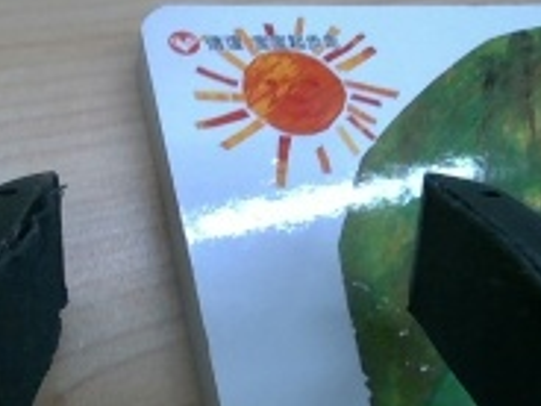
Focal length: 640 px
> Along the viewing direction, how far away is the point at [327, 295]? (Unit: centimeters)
11.8 centimeters
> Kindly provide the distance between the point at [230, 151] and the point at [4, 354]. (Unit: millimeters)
69 millimeters
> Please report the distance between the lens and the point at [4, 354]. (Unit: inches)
2.7 inches
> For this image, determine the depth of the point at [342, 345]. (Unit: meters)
0.114 meters
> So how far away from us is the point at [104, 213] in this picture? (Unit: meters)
0.123 meters
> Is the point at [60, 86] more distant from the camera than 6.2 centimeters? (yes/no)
Yes
